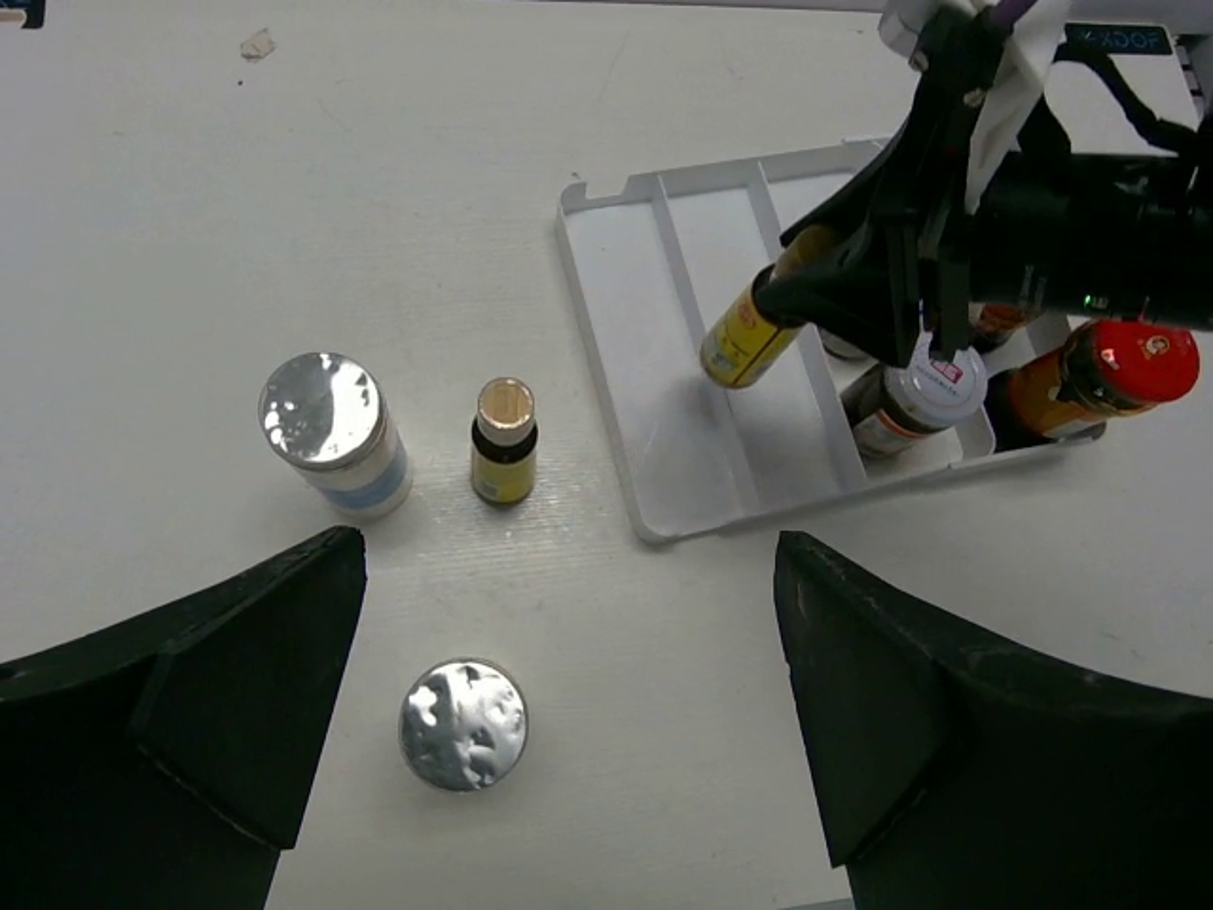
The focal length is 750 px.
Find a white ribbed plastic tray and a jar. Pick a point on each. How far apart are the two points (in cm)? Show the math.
White ribbed plastic tray: at (658, 254), depth ~ 56.8 cm
Jar: at (895, 406), depth ~ 47.4 cm
Offset in the image plane ~ 18.8 cm
Depth offset = 56.8 - 47.4 = 9.4 cm
Straight-line distance = sqrt(offset in the image plane**2 + depth offset**2) = sqrt(18.8**2 + 9.4**2) = 21.0 cm
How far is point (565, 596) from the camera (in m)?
0.498
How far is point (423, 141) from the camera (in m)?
0.569
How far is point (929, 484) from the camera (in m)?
0.553
